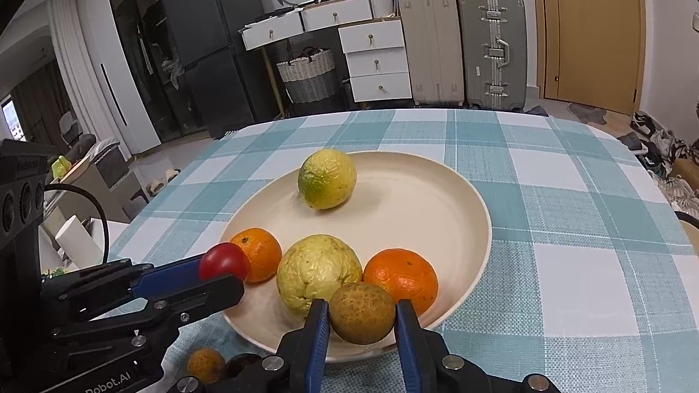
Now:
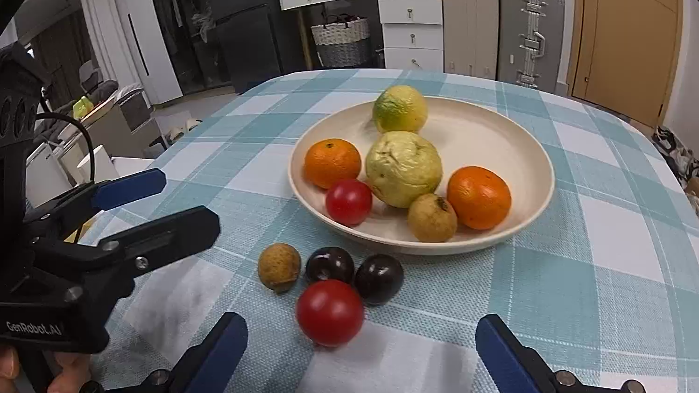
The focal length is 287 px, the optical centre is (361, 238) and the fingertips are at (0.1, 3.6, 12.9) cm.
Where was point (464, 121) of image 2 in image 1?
[399, 174]
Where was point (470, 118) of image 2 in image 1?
[406, 170]
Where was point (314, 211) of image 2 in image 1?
[227, 323]
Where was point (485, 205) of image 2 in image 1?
[405, 299]
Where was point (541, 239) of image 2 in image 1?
[479, 317]
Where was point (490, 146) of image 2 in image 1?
[427, 202]
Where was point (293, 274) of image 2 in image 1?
[214, 382]
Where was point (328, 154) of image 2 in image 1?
[243, 251]
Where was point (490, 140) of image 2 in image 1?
[427, 194]
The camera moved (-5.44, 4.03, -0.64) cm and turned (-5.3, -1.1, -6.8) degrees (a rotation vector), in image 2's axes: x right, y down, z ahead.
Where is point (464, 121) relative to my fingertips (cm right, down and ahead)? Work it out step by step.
In image 1: (399, 174)
Lens distortion: too large to triangulate
Estimated depth: about 25.7 cm
Right of the camera: about 10.3 cm
Down from the camera: about -11.8 cm
From the fingertips = (right, down, depth) - fingertips = (10.3, -11.8, 25.7) - (0.1, 3.6, 12.9) = (10.2, -15.4, 12.8) cm
If I closed now, would that point be between the fingertips? no
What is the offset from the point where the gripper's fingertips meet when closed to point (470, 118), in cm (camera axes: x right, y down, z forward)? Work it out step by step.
In image 1: (406, 170)
Lens distortion: too large to triangulate
Estimated depth: about 25.2 cm
Right of the camera: about 10.8 cm
Down from the camera: about -11.9 cm
From the fingertips = (right, down, depth) - fingertips = (10.8, -11.9, 25.2) - (0.1, 3.6, 12.9) = (10.7, -15.5, 12.3) cm
If I closed now, would that point be between the fingertips? no
